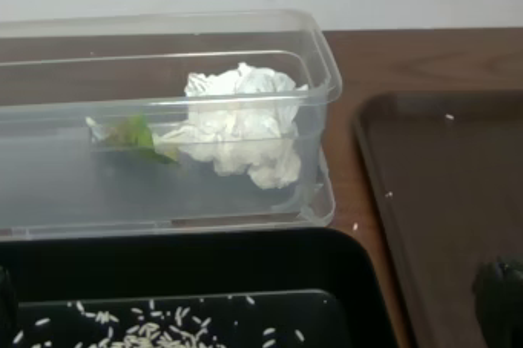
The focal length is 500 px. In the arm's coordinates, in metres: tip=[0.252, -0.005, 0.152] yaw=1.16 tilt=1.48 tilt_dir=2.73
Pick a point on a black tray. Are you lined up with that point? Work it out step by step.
Black tray: at (301, 269)
Where the gripper would land, going straight down: below the picture
Gap right in the picture: about 0.035 m
Gap up in the picture: about 0.131 m
Picture right, in the arm's axes = (cos(yaw), sin(yaw)) = (cos(1.16), sin(1.16)) = (0.399, 0.917)
Picture up, in the arm's axes = (-sin(yaw), cos(yaw)) = (-0.917, 0.399)
Move = gap right * picture right + gap up * picture up = 0.035 * (0.399, 0.917) + 0.131 * (-0.917, 0.399) = (-0.106, 0.084) m
Target = tip + move = (0.252, -0.005) + (-0.106, 0.084) = (0.146, 0.079) m
Distance to move = sqrt((-0.106)^2 + 0.084^2) = 0.135 m
Lined up (within 0.02 m)? 0.135 >= 0.02, so no
